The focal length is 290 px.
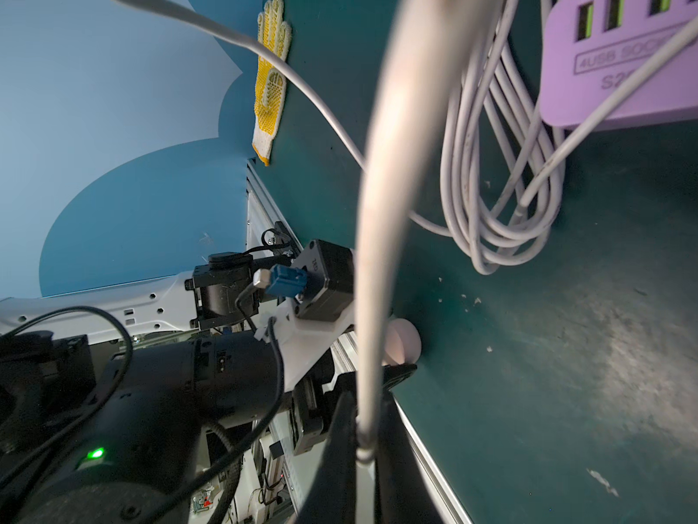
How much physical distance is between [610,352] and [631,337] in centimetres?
1.2

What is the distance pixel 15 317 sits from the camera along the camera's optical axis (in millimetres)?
392

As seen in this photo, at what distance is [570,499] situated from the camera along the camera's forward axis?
6.76 inches

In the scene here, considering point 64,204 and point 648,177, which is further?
point 64,204

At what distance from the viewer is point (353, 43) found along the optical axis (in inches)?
10.78

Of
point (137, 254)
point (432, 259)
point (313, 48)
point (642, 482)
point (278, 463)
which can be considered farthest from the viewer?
point (278, 463)

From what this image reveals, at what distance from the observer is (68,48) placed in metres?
0.44

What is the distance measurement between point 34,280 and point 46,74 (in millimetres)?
371

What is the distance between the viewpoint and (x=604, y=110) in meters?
0.10

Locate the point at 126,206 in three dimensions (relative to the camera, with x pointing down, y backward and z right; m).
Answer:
(-0.105, -0.601, -0.443)

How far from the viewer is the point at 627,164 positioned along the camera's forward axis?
0.12m

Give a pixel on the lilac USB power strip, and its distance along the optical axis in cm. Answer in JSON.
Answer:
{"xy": [583, 94], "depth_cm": 10.9}

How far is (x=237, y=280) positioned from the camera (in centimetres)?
40.3

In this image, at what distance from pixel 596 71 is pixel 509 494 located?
24.0 centimetres

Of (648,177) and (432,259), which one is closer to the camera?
(648,177)

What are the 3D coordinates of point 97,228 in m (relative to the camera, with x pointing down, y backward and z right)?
(-0.064, -0.600, -0.496)

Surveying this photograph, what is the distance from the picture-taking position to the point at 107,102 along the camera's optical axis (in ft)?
1.62

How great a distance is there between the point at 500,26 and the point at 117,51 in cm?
57.9
